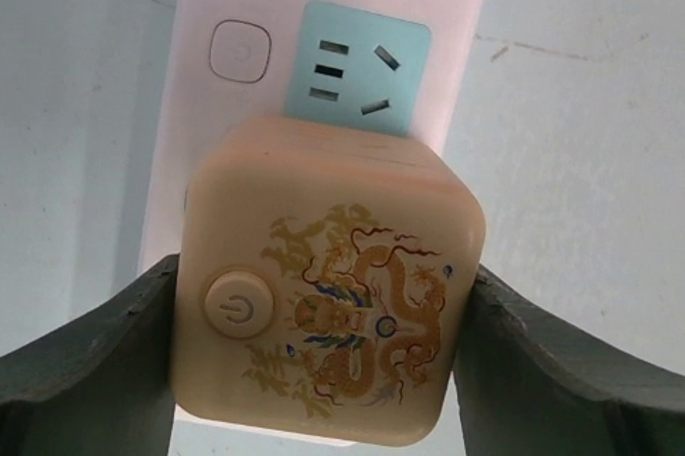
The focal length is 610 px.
The z-distance from the camera to the beige plug cube near (333, 211) is 10.9 cm.
